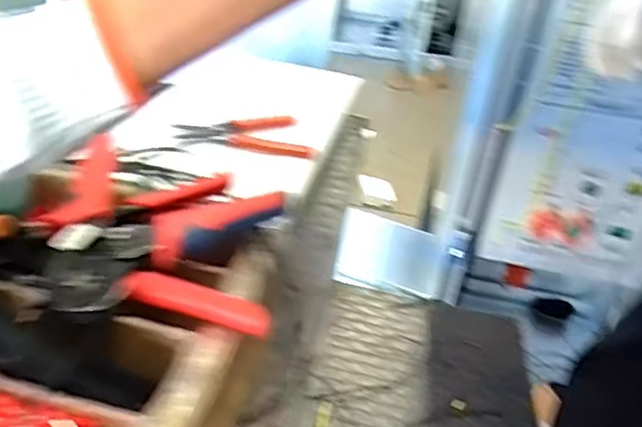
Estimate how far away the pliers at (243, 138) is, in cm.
72.5
